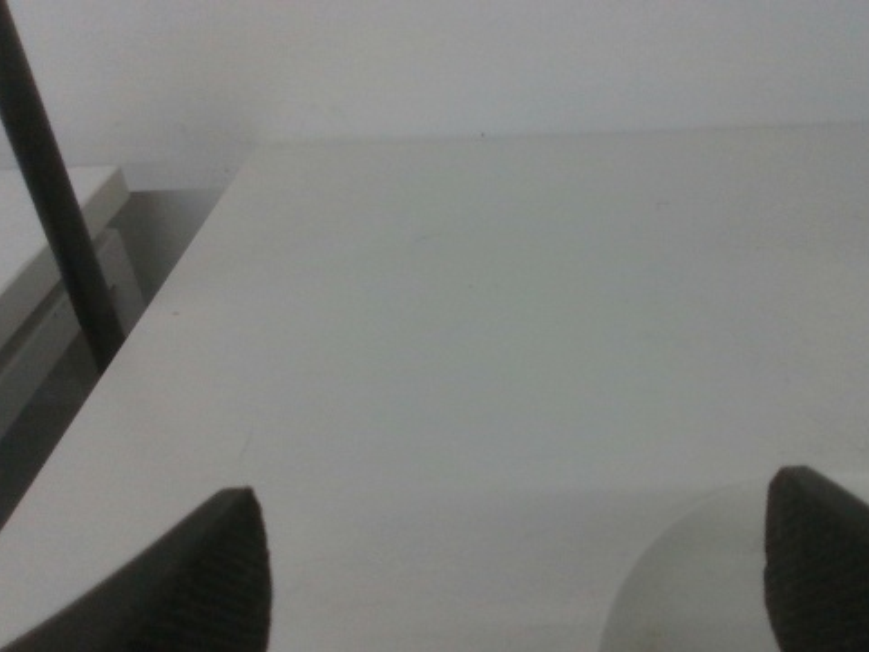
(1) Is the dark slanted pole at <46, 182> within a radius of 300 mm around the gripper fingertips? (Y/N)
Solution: N
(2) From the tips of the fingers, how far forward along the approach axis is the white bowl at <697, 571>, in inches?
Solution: Estimated 4.6 in.
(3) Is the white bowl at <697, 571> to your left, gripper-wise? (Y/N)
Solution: N
